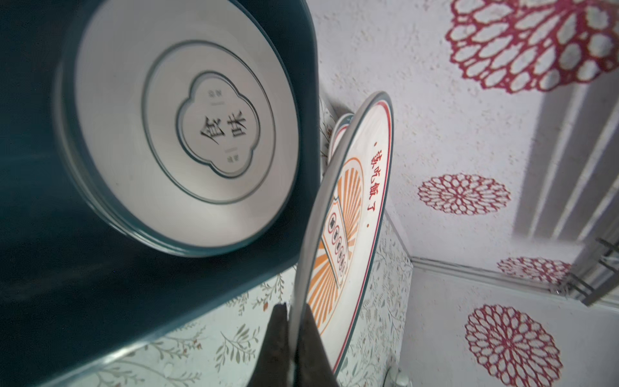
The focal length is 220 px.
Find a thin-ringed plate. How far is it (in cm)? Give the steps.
Location: (181, 128)
Endpoints: (60, 128), (298, 128)
Span in the image = 298 - 60 = 238 px
Real span ~ 17.4 cm
Distance from the camera = focal length * real span / span in the image = 220 * 17.4 / 238 = 16.1 cm
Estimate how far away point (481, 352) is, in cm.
69.3
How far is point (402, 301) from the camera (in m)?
0.761
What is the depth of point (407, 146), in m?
0.445
